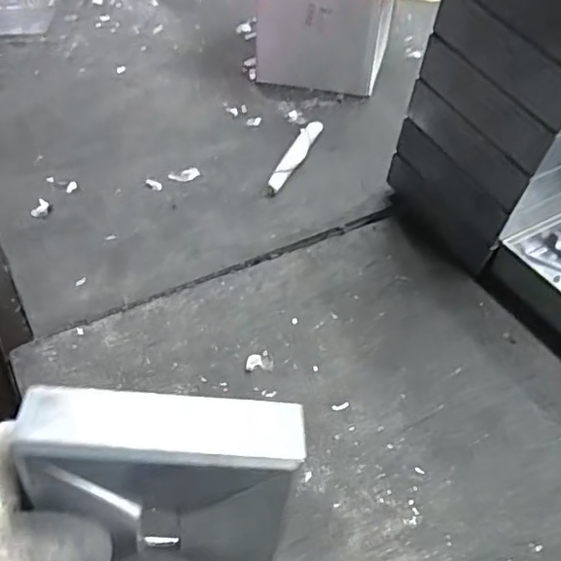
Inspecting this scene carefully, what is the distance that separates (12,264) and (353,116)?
38.7cm

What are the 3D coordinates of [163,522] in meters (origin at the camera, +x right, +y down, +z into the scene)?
(-0.060, 0.124, 0.270)

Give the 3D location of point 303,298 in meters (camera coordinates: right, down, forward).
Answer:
(0.018, 0.020, 0.501)

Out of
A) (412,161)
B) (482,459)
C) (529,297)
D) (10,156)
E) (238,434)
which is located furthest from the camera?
(10,156)

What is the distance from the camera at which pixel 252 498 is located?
25.9 centimetres

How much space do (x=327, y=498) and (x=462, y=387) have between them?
14.1cm

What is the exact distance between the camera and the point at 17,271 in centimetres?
50.7

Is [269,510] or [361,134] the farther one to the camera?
[361,134]

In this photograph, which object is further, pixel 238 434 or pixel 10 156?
pixel 10 156

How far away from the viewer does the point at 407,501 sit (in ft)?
1.22

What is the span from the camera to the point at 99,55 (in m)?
0.76

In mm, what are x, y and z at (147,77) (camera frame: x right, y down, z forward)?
(-160, -223, 730)

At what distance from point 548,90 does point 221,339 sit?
10.81 inches

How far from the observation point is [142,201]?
57.9cm

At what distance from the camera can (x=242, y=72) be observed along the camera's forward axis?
2.410 ft

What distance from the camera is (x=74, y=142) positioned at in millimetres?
634

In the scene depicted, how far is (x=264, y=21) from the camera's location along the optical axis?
2.237 feet

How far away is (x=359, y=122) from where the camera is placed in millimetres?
672

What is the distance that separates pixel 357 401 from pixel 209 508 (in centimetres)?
18.9

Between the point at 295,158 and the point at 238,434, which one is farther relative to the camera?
the point at 295,158

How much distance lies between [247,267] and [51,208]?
205 millimetres

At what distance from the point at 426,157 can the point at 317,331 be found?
0.18 m

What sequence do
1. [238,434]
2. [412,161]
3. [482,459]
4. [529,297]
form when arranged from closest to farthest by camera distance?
[238,434]
[482,459]
[529,297]
[412,161]
